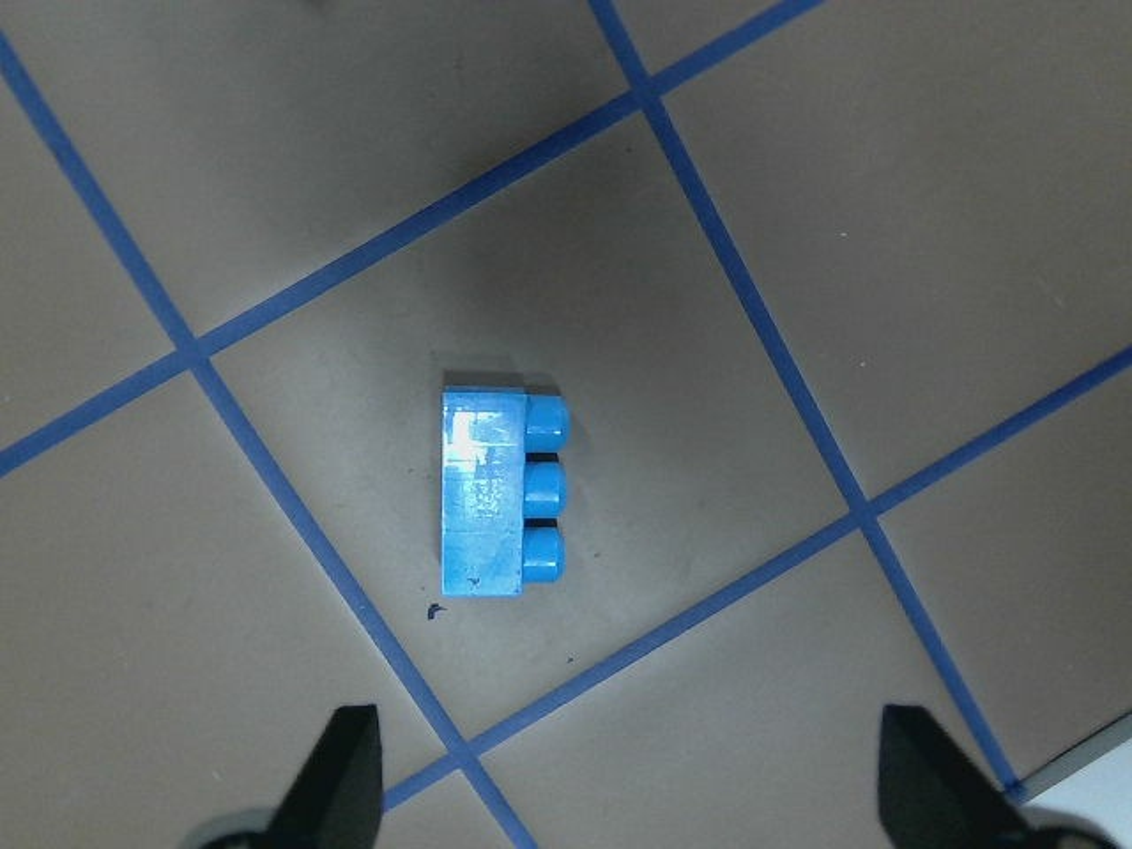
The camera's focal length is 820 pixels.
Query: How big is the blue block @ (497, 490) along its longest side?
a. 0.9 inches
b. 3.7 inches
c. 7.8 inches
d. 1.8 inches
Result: b
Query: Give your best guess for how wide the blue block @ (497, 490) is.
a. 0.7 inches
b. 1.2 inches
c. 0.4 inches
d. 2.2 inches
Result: d
